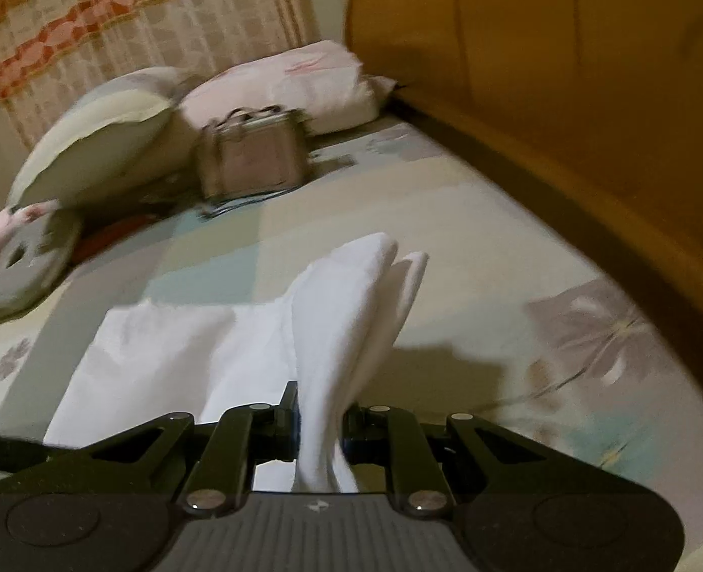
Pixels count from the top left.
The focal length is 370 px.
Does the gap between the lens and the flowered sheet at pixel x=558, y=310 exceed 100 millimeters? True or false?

true

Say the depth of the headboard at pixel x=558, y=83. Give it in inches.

11.1 inches

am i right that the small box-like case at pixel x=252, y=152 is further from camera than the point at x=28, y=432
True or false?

true

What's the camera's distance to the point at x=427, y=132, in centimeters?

67.4 centimeters

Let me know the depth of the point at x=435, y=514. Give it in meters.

0.055 meters

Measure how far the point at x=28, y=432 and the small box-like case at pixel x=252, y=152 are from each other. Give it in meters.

0.536 meters

